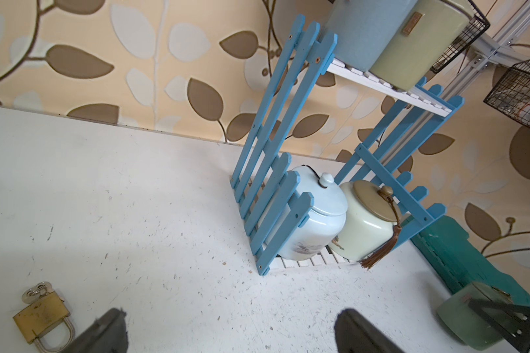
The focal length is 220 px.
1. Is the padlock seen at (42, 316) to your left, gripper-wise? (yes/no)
yes
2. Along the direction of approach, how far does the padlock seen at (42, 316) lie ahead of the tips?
roughly 8.5 cm
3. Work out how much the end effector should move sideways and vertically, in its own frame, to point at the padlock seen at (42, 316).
19.5 cm left and 11.6 cm down
